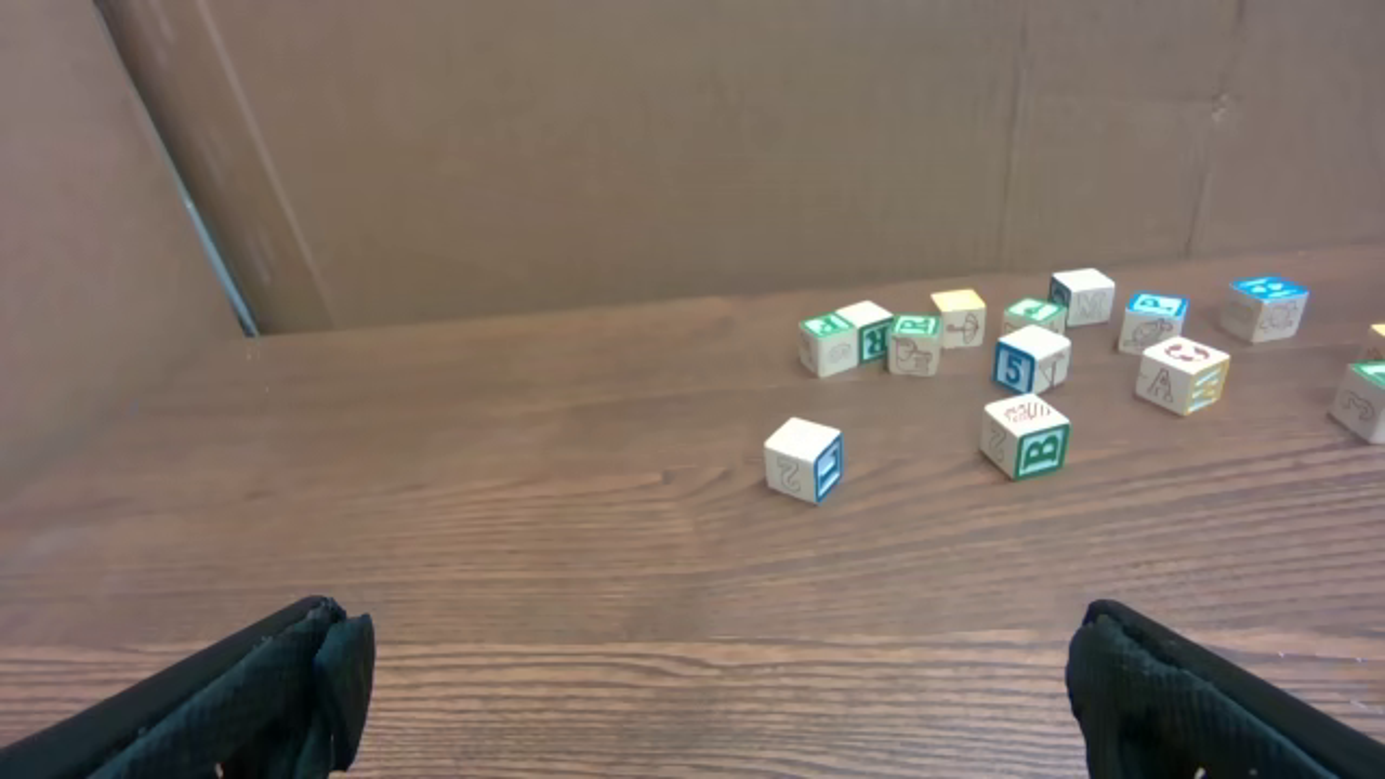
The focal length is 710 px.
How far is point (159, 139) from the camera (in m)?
0.669
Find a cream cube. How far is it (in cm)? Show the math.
Pixel: (1184, 368)
Edge pixels: (1141, 361), (1222, 390)
Size in the image = sqrt((1222 - 1141)**2 + (390 - 361)**2) = 86 px
Real size ~ 4.6 cm
Distance = focal length * real size / size in the image = 710 * 4.6 / 86 = 38.0 cm
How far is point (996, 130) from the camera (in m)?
0.544
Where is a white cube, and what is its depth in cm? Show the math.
Pixel: (1078, 288)
Edge pixels: (1083, 269), (1083, 323)
Size in the image = 323 - 269 = 54 px
Real size ~ 3.9 cm
Distance = focal length * real size / size in the image = 710 * 3.9 / 54 = 51.3 cm
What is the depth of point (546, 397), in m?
0.510
